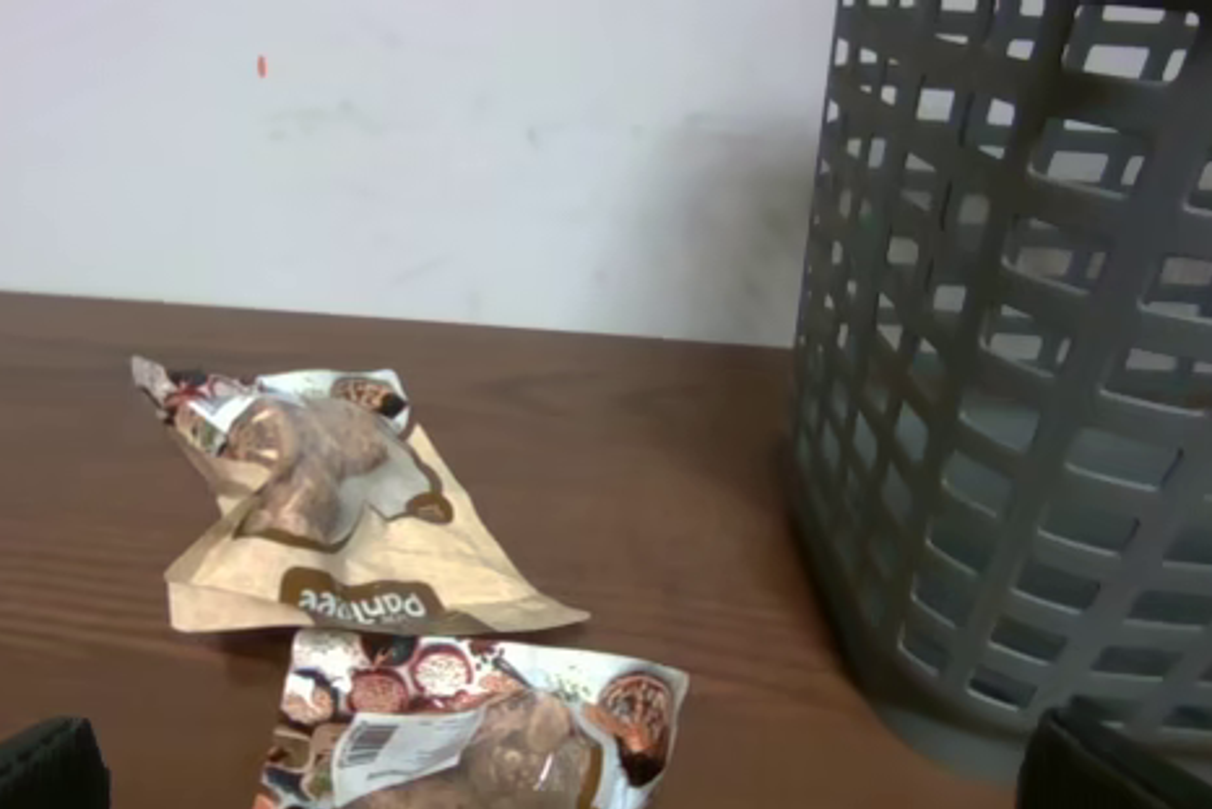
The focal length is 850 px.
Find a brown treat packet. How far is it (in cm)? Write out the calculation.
Position in the image: (472, 753)
Edges: (265, 781), (643, 806)
Apparent size = sqrt((643 - 265)**2 + (806 - 781)**2) = 379 px
Actual size ~ 11.9 cm
Distance = focal length * actual size / apparent size = 850 * 11.9 / 379 = 26.7 cm
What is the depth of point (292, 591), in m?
0.318
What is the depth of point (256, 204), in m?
0.589
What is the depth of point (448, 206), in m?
0.580
